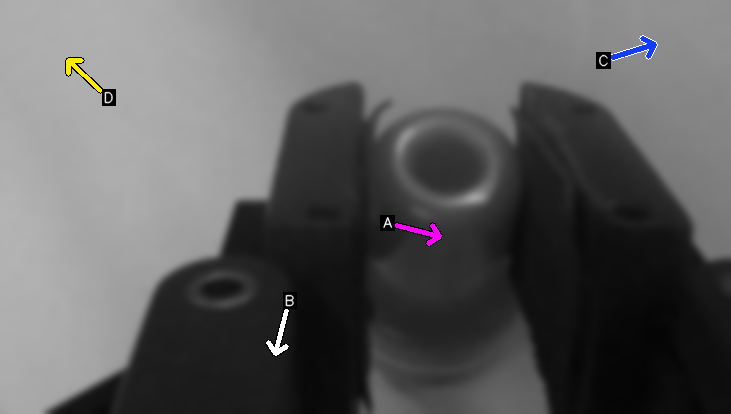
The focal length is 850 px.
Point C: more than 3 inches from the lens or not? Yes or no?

Yes

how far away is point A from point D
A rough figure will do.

Around 4 inches

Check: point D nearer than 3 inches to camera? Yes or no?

No

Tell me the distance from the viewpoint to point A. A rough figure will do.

Around 4 inches

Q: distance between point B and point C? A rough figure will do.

Around 5 inches

